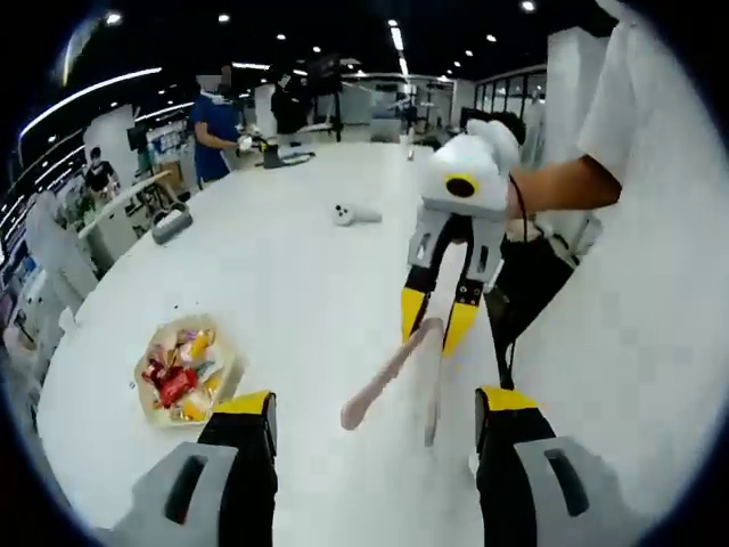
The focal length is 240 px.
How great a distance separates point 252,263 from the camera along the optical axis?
0.488m

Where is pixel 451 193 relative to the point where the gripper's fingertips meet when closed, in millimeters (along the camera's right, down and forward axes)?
(67, -120, 52)

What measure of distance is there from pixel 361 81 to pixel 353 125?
121.1 cm

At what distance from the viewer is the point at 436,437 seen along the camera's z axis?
0.238m

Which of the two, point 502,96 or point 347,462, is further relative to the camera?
point 502,96

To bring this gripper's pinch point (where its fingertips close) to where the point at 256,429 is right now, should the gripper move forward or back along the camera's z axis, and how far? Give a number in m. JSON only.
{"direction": "back", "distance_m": 0.053}

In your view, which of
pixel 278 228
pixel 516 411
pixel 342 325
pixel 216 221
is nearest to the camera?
pixel 516 411

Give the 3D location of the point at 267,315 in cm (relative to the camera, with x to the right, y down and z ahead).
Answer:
(-17.7, 6.0, 38.1)

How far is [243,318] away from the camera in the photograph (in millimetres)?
373

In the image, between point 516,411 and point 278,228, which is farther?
point 278,228

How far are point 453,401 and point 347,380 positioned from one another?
14.3 cm

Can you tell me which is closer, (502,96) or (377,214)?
(377,214)

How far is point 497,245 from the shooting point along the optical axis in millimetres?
188

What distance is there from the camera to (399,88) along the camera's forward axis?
13.975ft

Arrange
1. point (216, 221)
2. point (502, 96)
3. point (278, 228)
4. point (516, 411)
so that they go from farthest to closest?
point (502, 96) > point (216, 221) > point (278, 228) > point (516, 411)

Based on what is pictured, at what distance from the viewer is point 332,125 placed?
5.712ft

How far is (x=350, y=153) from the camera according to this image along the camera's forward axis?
128.9 centimetres

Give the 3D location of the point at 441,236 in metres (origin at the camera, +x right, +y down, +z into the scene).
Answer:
(0.064, -0.040, 0.213)

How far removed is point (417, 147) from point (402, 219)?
3.867 feet

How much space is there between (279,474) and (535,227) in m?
1.335

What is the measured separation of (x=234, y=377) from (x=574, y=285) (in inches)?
18.94

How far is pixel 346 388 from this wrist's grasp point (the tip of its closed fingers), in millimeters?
191

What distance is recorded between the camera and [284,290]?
0.426m

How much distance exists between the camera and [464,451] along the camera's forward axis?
21.9 cm

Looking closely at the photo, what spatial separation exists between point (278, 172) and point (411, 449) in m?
1.182

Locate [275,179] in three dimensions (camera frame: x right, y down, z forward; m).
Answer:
(-0.425, -0.444, 0.944)

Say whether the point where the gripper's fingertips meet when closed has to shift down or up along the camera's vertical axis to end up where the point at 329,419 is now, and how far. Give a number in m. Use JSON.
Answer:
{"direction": "down", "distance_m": 0.120}
